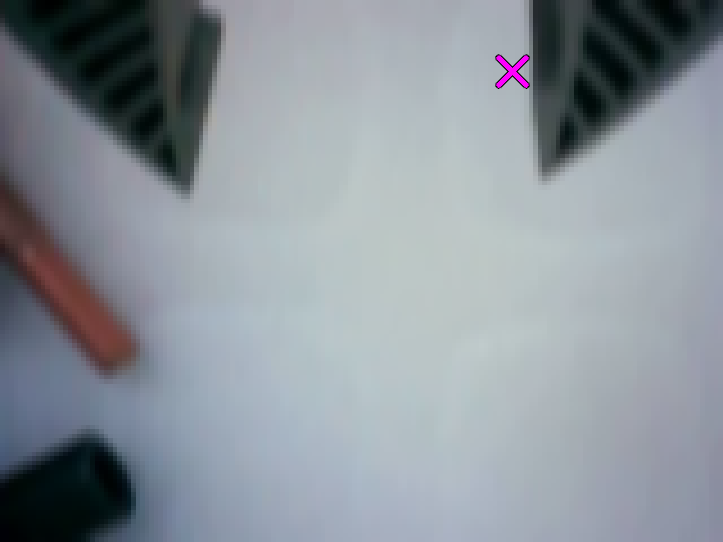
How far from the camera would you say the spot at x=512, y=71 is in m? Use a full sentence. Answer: The distance from the camera to the spot at x=512, y=71 is 0.220 metres.
